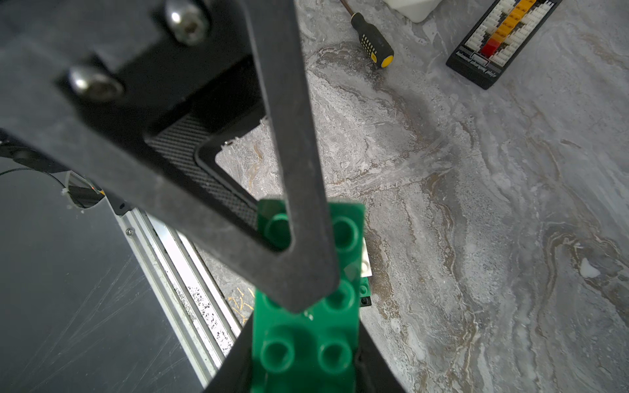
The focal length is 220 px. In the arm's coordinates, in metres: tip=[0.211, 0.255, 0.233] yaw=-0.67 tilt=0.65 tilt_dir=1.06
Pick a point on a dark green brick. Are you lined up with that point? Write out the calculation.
Dark green brick: at (308, 354)
Where the gripper would land, going straight down: (306, 317)
Gap right in the image ≈ 0.005 m
Gap up in the image ≈ 0.000 m
Image right, in the arm's axes = (cos(yaw), sin(yaw)) = (cos(-0.67), sin(-0.67)) = (0.784, -0.621)
Image up, in the arm's axes = (-sin(yaw), cos(yaw)) = (0.621, 0.784)
Move = gap right * image right + gap up * image up = 0.005 * (0.784, -0.621) + 0.000 * (0.621, 0.784) = (0.004, -0.003) m
Target = tip + move = (0.211, 0.255) + (0.004, -0.003) = (0.215, 0.252) m
Length of the move = sqrt(0.004^2 + (-0.003)^2) = 0.005 m
Lined up (within 0.02 m)? 0.005 < 0.02, so yes
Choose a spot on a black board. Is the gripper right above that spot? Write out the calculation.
Black board: at (477, 65)
Where the gripper would land, going straight down: (306, 317)
Gap right in the image ≈ 0.211 m
Gap up in the image ≈ 0.246 m
Image right, in the arm's axes = (cos(yaw), sin(yaw)) = (cos(-0.67), sin(-0.67)) = (0.784, -0.621)
Image up, in the arm's axes = (-sin(yaw), cos(yaw)) = (0.621, 0.784)
Move = gap right * image right + gap up * image up = 0.211 * (0.784, -0.621) + 0.246 * (0.621, 0.784) = (0.318, 0.062) m
Target = tip + move = (0.211, 0.255) + (0.318, 0.062) = (0.529, 0.317) m
Length of the move = sqrt(0.318^2 + 0.062^2) = 0.324 m
Lined up (within 0.02 m)? 0.324 >= 0.02, so no
